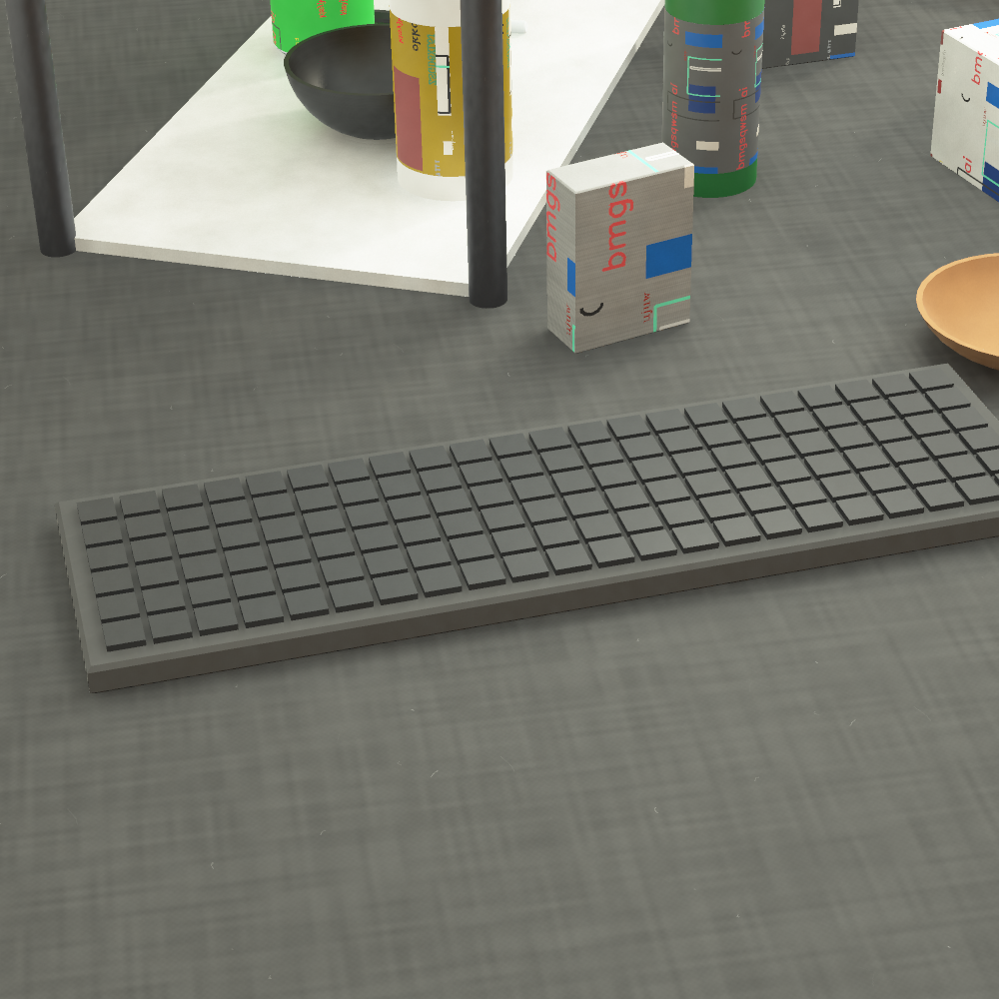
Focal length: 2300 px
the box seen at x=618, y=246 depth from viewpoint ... 114.0 centimeters
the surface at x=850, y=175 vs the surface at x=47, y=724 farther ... the surface at x=850, y=175
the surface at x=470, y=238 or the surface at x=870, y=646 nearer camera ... the surface at x=870, y=646
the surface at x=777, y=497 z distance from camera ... 101.7 centimeters
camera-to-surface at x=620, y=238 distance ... 113.9 centimeters
